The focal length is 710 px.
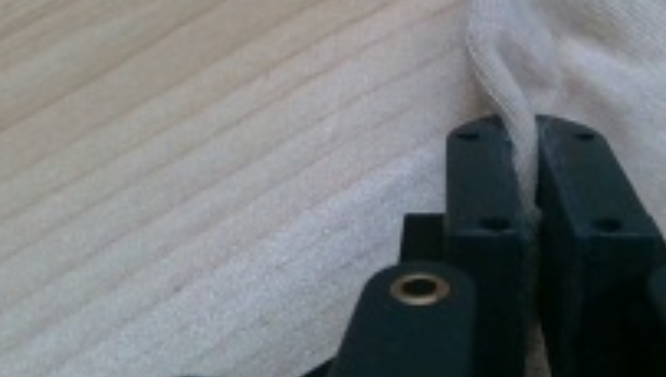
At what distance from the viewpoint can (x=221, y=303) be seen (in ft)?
0.372

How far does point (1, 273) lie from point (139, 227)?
0.021 m

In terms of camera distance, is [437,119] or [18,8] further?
[18,8]

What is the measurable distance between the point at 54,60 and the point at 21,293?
44 millimetres

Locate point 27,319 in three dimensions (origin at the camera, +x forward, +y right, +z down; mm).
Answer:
(116, -44, 19)

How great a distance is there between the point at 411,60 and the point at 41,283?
0.071 meters

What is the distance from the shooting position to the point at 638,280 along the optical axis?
0.072m

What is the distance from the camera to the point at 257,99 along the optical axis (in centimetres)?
13.0

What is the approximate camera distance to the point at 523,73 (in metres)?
0.108

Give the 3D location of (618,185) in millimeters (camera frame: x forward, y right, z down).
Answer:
(81, 34, 0)

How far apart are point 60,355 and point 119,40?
58 mm

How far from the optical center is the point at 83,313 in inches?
4.54

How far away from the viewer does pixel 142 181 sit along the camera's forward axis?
0.125 m

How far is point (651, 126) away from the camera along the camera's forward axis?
101 millimetres

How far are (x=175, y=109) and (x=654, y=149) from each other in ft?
0.266

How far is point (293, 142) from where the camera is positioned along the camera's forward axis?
0.410ft

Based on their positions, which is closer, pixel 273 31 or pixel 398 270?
pixel 398 270

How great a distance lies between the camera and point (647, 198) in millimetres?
94

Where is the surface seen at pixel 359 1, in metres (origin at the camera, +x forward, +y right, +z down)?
(0.138, 0.005, -0.037)

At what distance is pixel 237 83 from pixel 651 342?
88 mm

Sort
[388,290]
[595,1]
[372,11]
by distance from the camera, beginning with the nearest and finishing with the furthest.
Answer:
[388,290]
[595,1]
[372,11]

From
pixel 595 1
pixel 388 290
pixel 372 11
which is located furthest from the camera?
pixel 372 11
